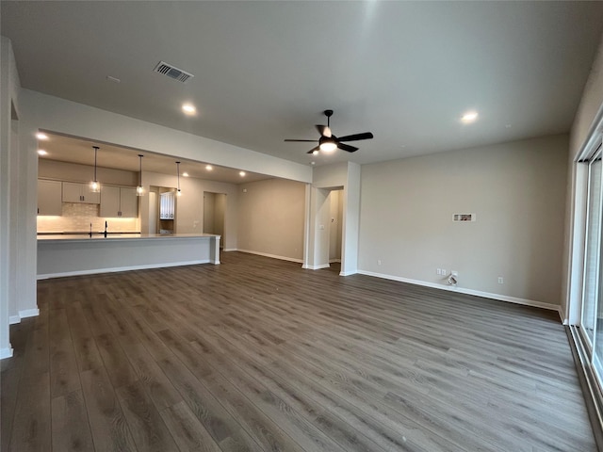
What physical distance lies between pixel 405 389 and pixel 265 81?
11.2 ft

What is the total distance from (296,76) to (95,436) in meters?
3.47

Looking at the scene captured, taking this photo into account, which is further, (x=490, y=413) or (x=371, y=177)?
(x=371, y=177)

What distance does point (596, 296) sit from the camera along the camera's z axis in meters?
2.90

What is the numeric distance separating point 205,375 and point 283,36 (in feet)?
10.1

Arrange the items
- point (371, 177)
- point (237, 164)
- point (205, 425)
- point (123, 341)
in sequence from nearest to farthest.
point (205, 425), point (123, 341), point (237, 164), point (371, 177)

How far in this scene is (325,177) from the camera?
7.17 m

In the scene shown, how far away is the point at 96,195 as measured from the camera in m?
7.93

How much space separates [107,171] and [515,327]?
1071cm

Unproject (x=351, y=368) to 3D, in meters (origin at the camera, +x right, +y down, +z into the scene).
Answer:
(0.48, 1.37, 2.44)

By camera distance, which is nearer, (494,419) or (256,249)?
(494,419)

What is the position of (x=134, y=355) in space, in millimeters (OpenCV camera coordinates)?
(-1681, 1302, 2555)

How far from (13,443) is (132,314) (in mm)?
2209

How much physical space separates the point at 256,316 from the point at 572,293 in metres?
4.42

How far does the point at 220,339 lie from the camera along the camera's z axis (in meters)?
2.96

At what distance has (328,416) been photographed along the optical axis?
1826mm

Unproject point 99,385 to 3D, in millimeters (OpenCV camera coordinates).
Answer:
(-1662, 1313, 2090)

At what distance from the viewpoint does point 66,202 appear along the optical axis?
7.56 metres

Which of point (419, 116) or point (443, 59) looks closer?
point (443, 59)

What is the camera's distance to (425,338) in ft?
10.3

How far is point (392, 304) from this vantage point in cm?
440

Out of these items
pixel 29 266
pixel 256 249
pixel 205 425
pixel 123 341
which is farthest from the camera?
pixel 256 249

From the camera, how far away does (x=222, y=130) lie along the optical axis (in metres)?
4.62
